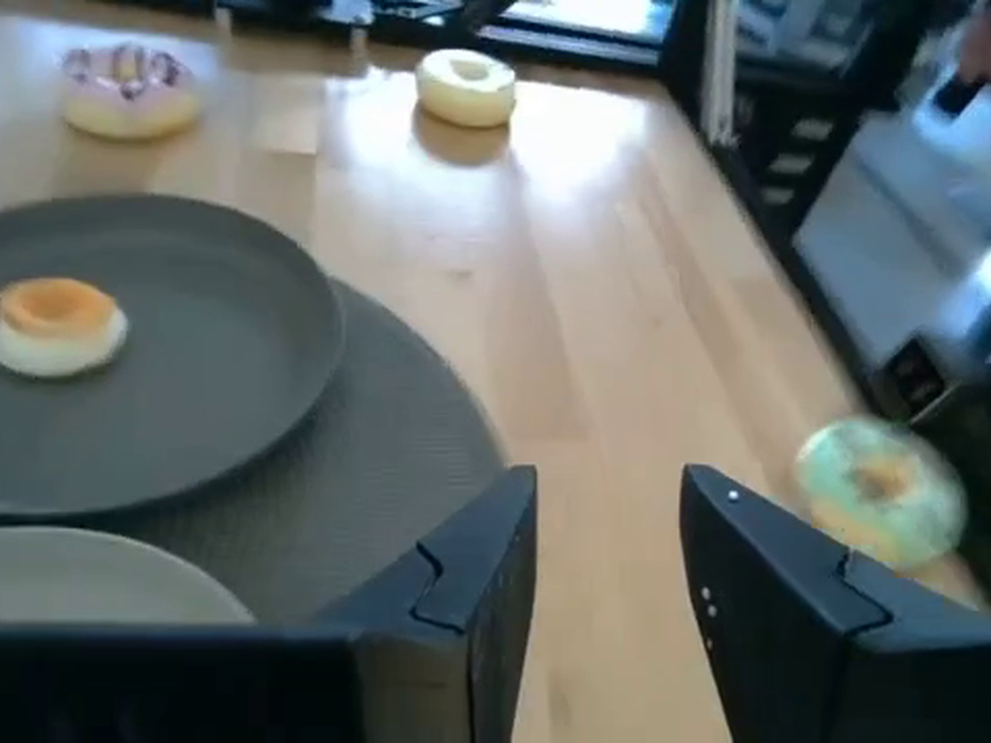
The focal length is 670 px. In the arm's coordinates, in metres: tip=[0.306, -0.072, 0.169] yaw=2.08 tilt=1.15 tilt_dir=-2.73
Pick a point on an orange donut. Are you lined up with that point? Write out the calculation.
Orange donut: pixel (54, 308)
Going straight down, the gripper lands: below the picture
Error right in the picture ≈ -0.205 m
Error up in the picture ≈ 0.164 m
Picture right, in the arm's axes = (cos(yaw), sin(yaw)) = (cos(2.08), sin(2.08)) = (-0.487, 0.873)
Picture up, in the arm's axes = (-sin(yaw), cos(yaw)) = (-0.873, -0.487)
Move = error right × picture right + error up × picture up = -0.205 × (-0.487, 0.873) + 0.164 × (-0.873, -0.487) = (-0.043, -0.259) m
New position = tip + move = (0.306, -0.072) + (-0.043, -0.259) = (0.263, -0.331) m
Distance to move = √((-0.043)² + (-0.259)²) = 0.263 m
Lined up (within 0.02 m)? 0.263 ≥ 0.02, so no
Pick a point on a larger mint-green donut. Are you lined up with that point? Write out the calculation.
Larger mint-green donut: pixel (907, 525)
Going straight down, the gripper lands: below the picture
Error right in the picture ≈ 0.201 m
Error up in the picture ≈ 0.117 m
Picture right, in the arm's axes = (cos(yaw), sin(yaw)) = (cos(2.08), sin(2.08)) = (-0.487, 0.873)
Picture up, in the arm's axes = (-sin(yaw), cos(yaw)) = (-0.873, -0.487)
Move = error right × picture right + error up × picture up = 0.201 × (-0.487, 0.873) + 0.117 × (-0.873, -0.487) = (-0.200, 0.118) m
New position = tip + move = (0.306, -0.072) + (-0.200, 0.118) = (0.106, 0.046) m
Distance to move = √((-0.200)² + 0.118²) = 0.232 m
Lined up (within 0.02 m)? 0.232 ≥ 0.02, so no
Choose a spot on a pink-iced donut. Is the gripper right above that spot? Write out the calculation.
Pink-iced donut: pixel (131, 89)
Going straight down, the gripper lands: below the picture
Error right in the picture ≈ -0.250 m
Error up in the picture ≈ 0.350 m
Picture right, in the arm's axes = (cos(yaw), sin(yaw)) = (cos(2.08), sin(2.08)) = (-0.487, 0.873)
Picture up, in the arm's axes = (-sin(yaw), cos(yaw)) = (-0.873, -0.487)
Move = error right × picture right + error up × picture up = -0.250 × (-0.487, 0.873) + 0.350 × (-0.873, -0.487) = (-0.184, -0.389) m
New position = tip + move = (0.306, -0.072) + (-0.184, -0.389) = (0.122, -0.461) m
Distance to move = √((-0.184)² + (-0.389)²) = 0.430 m
Lined up (within 0.02 m)? 0.430 ≥ 0.02, so no
